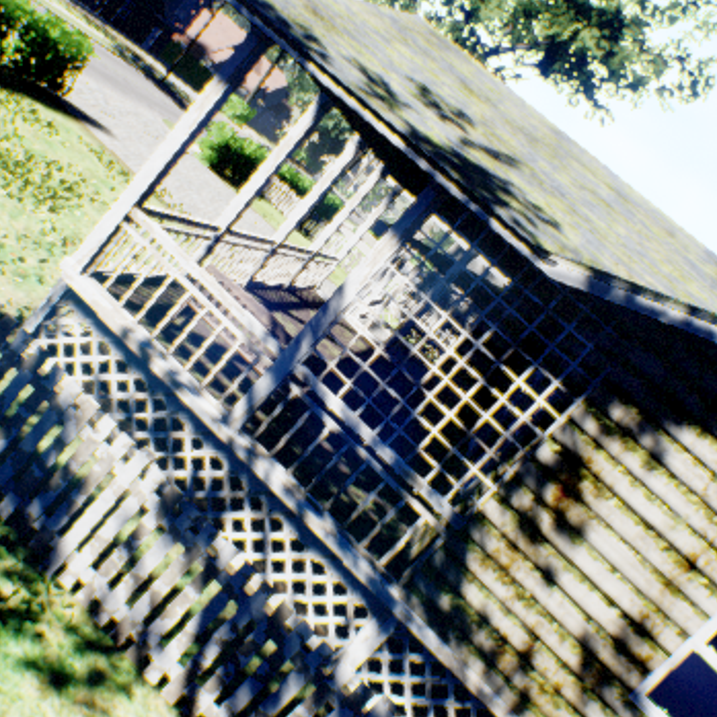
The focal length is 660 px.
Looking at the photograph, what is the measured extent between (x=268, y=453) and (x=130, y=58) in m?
41.9

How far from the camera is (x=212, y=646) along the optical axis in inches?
200

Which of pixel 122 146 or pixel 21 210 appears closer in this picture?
pixel 21 210

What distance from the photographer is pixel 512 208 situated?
604 cm

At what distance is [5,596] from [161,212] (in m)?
4.48

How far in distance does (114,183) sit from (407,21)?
8.61 m

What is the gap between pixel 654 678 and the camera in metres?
6.37

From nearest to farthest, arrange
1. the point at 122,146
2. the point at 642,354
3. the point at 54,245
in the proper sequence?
the point at 642,354 → the point at 54,245 → the point at 122,146

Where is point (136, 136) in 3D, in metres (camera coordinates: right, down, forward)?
(-7.69, -7.78, 22.10)

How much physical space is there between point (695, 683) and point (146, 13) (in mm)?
61824

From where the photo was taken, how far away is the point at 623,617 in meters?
6.39

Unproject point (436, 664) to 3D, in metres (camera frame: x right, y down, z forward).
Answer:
(0.99, 3.80, 8.74)

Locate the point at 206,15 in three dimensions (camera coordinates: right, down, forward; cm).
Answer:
(-1687, -3834, 6947)

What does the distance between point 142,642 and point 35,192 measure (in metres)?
9.04

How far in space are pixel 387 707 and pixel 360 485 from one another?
153 inches

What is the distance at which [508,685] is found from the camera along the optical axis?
6669 millimetres

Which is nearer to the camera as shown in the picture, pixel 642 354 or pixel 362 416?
pixel 642 354

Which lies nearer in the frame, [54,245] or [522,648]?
[522,648]

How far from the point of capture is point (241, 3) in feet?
19.8

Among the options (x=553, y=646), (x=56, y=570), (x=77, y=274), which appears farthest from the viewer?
(x=77, y=274)

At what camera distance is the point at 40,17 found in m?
15.5

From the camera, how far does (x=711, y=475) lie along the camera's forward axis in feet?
20.0

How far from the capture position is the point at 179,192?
65.5 feet
